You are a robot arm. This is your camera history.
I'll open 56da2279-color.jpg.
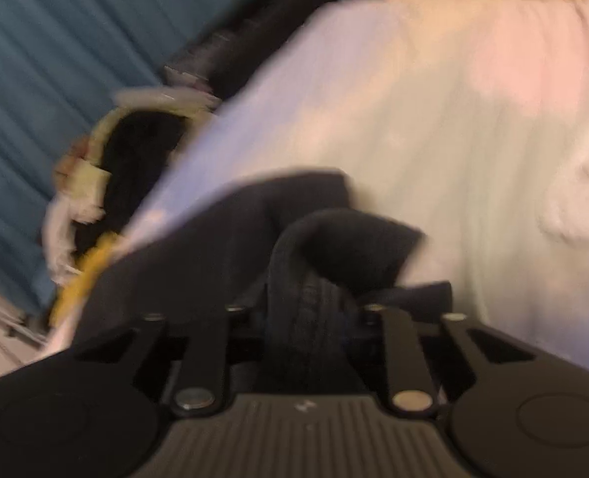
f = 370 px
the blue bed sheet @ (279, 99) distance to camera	383 millimetres
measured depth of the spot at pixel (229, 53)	727 millimetres
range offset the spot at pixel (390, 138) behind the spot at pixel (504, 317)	92 millimetres
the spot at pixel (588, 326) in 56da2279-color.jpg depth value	133 millimetres
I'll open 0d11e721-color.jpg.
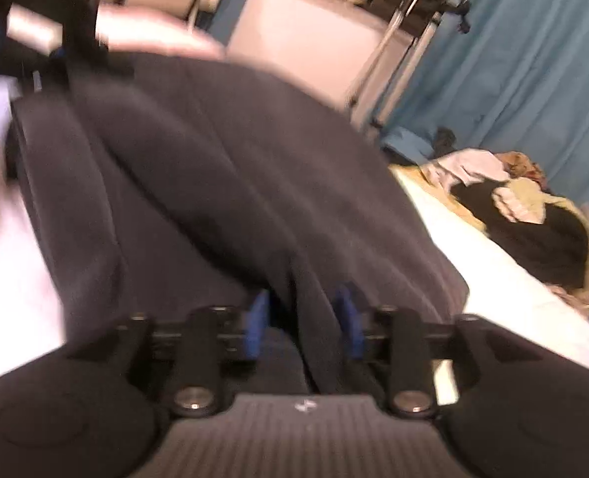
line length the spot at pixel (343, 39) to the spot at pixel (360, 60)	127 millimetres
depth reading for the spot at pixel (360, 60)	1437 millimetres
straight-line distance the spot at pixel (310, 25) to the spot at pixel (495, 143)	972 millimetres
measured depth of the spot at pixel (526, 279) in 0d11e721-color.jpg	399 millimetres
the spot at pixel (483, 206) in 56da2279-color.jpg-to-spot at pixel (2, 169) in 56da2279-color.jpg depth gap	843 millimetres
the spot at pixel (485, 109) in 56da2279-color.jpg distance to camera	221 millimetres
